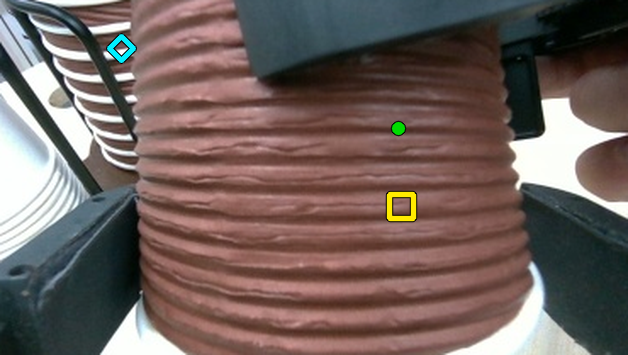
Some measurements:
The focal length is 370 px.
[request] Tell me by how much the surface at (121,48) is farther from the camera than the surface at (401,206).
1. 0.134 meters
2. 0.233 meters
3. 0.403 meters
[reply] 1
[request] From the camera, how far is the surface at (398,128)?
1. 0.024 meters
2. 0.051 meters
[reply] 2
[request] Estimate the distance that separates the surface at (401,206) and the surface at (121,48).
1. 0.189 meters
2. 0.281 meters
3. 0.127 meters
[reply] 1
